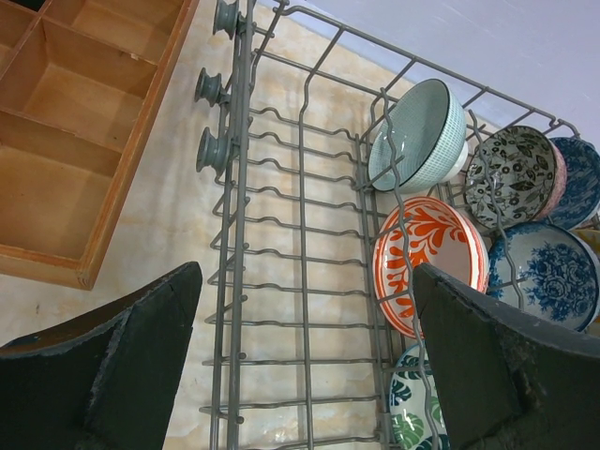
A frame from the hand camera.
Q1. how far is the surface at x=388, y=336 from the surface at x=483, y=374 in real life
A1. About 25.1 cm

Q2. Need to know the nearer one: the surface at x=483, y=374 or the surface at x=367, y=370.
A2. The surface at x=483, y=374

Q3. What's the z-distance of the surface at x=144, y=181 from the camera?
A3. About 29.4 cm

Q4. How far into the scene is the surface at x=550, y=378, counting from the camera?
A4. About 6.4 cm

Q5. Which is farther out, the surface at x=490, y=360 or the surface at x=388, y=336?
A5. The surface at x=388, y=336

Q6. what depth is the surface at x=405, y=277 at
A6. About 33.5 cm

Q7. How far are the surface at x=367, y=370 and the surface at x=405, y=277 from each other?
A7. About 8.8 cm

